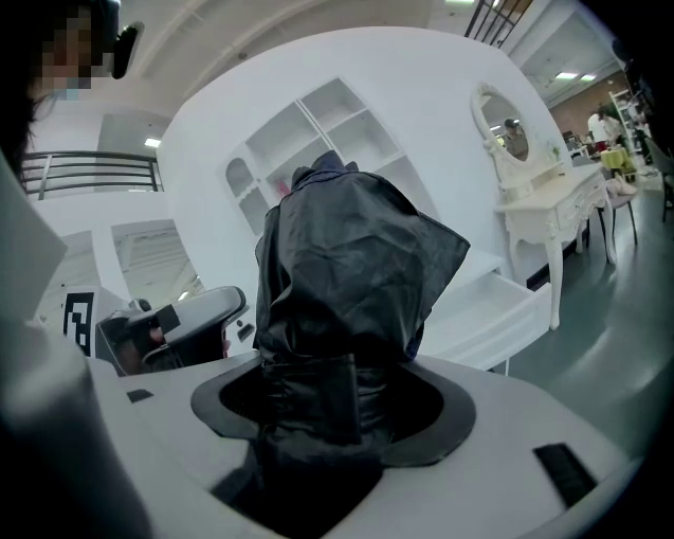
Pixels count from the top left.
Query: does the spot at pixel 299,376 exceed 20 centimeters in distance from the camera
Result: Nope
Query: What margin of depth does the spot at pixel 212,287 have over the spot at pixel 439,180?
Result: 63.6 centimeters
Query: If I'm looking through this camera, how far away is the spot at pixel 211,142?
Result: 103.2 centimeters
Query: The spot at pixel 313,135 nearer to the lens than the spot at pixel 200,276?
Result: Yep
